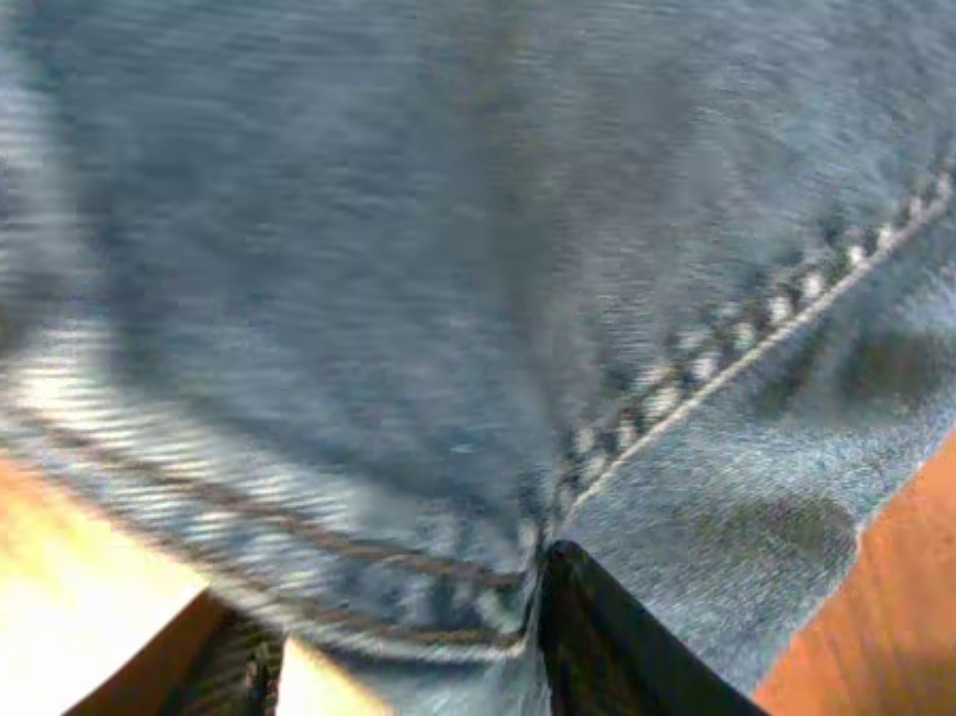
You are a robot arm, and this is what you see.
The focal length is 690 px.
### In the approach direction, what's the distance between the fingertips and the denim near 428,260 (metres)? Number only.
0.048

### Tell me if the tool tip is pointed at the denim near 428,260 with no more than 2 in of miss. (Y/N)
Y

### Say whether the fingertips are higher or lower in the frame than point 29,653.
higher

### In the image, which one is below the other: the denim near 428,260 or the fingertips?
the fingertips

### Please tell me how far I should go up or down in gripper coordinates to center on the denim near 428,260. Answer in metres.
0.029 up

